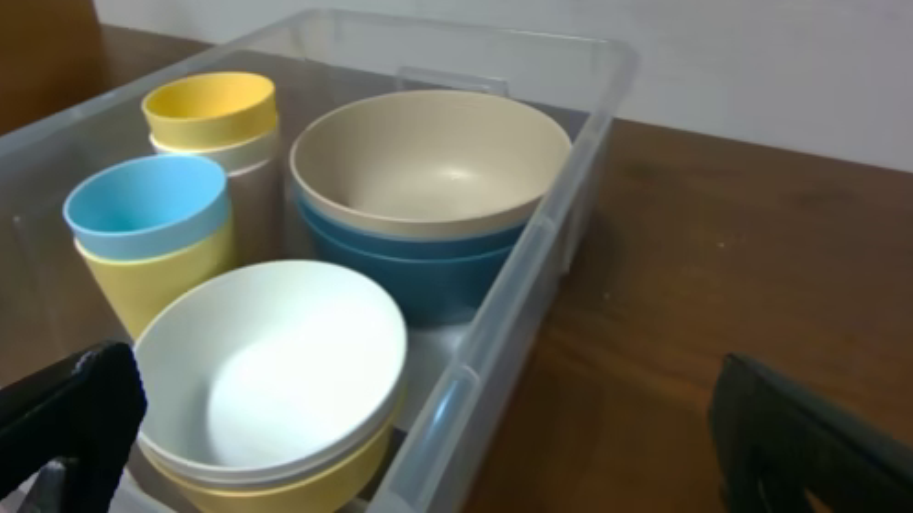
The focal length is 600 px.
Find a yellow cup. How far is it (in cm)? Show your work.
Location: (142, 284)
Opposite edges: (103, 291), (236, 265)
Span in the image = √((236 - 103)² + (291 - 265)²) = 136 px
Physical span ≈ 6.5 cm
Distance = focal length · physical span / span in the image = 600 · 6.5 / 136 = 28.7 cm
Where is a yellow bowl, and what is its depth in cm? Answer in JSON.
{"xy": [342, 486], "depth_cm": 23.3}
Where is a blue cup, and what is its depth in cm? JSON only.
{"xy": [147, 208], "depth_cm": 33.2}
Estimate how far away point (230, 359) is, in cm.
30.5
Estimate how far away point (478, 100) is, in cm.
41.7
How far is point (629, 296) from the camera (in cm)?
38.6
